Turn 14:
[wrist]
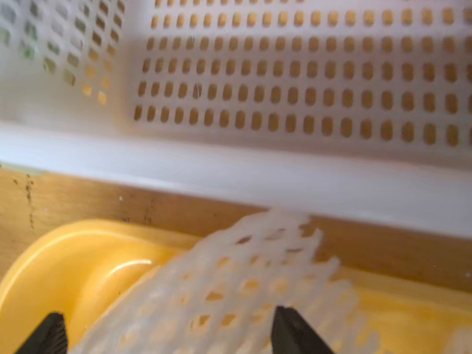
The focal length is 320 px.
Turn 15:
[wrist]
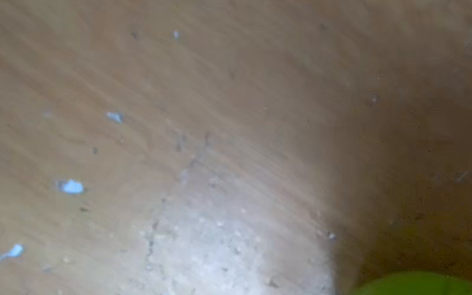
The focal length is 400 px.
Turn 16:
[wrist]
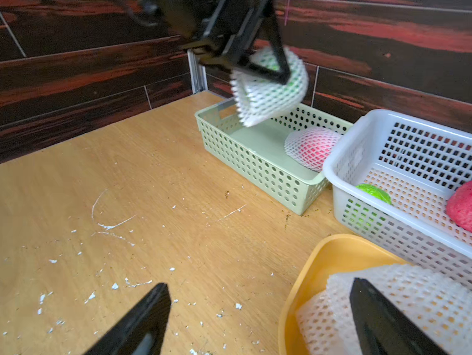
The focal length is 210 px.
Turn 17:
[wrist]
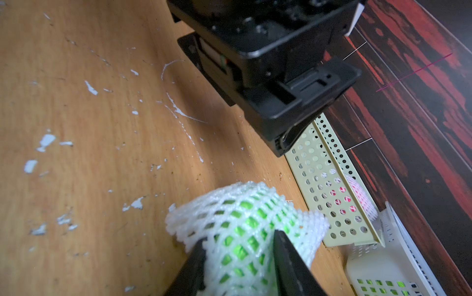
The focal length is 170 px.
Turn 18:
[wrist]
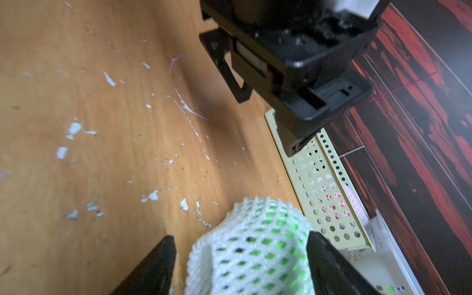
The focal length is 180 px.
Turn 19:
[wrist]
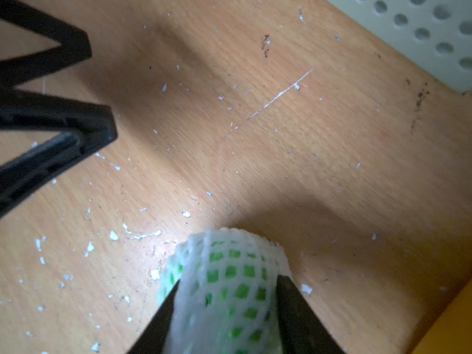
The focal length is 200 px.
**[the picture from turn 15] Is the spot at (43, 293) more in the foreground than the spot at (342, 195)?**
No

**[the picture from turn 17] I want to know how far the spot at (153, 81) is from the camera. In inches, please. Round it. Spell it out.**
Seven inches

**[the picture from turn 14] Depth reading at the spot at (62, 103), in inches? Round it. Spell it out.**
Six inches

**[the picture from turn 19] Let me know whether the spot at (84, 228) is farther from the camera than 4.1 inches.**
Yes

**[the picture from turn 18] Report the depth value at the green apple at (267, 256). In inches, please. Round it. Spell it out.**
Four inches

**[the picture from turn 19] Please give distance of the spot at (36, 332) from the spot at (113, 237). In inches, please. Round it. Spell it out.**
Four inches

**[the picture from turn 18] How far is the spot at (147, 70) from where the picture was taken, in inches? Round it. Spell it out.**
Seven inches

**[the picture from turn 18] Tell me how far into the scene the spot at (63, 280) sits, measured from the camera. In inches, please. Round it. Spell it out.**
Three inches

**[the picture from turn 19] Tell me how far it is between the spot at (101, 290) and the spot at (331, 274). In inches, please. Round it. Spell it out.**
Seven inches

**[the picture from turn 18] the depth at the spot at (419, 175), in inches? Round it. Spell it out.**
Seventeen inches

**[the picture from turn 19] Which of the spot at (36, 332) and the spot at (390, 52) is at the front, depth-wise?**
The spot at (390, 52)

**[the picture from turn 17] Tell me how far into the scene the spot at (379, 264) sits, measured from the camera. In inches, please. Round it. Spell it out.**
Ten inches

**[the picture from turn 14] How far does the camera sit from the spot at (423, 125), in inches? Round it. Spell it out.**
Eight inches

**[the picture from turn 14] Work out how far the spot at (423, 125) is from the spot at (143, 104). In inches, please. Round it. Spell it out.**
Six inches

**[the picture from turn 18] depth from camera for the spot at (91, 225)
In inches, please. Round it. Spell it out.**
Four inches

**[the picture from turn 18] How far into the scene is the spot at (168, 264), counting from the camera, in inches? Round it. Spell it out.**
Four inches

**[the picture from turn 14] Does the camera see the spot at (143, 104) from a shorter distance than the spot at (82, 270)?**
No

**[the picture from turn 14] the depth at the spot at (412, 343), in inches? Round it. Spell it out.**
Seven inches

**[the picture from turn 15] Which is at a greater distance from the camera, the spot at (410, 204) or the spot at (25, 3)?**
The spot at (25, 3)

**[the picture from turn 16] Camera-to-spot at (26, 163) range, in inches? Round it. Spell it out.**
Nineteen inches

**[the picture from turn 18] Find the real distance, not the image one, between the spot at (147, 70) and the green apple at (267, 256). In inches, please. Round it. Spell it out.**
Seven inches

